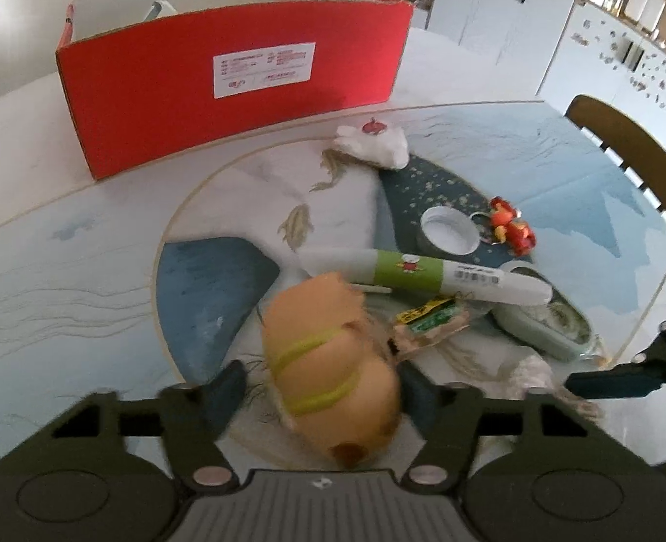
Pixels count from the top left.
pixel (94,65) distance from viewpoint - 6in
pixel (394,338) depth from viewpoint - 7in
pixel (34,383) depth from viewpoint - 5in
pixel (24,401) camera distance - 5in
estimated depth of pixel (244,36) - 8in
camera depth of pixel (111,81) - 7in
